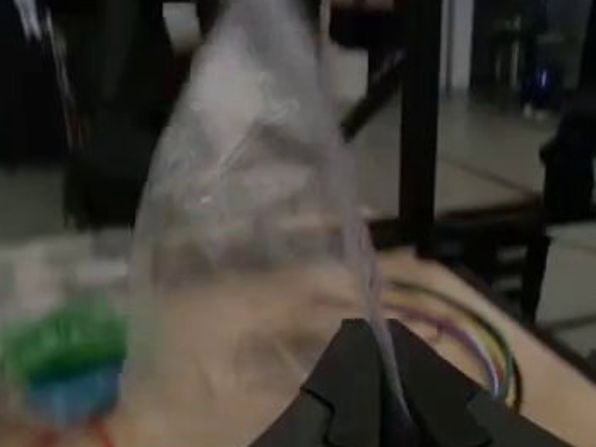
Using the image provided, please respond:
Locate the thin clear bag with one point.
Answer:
(250, 192)

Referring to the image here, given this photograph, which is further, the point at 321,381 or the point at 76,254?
the point at 76,254

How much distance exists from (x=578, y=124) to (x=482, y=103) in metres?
4.72

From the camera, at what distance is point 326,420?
0.07 metres

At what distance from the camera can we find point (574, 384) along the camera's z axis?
407 mm

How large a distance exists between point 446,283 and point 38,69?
431.7 centimetres

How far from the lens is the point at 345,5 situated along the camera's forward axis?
0.26 metres

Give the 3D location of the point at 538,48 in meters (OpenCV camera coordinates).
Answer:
(2.079, -1.506, 4.719)

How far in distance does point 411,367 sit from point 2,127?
4.73 meters

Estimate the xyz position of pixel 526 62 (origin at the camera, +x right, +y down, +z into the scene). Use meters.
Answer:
(2.001, -1.406, 4.784)

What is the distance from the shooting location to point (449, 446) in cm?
6.1

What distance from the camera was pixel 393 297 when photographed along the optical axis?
0.56 m

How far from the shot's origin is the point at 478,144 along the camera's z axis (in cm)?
444.5

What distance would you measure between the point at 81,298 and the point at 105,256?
0.348 ft

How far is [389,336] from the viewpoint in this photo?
93 millimetres

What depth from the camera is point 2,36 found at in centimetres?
407.1

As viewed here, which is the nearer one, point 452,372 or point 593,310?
point 452,372

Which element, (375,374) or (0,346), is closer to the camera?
(375,374)
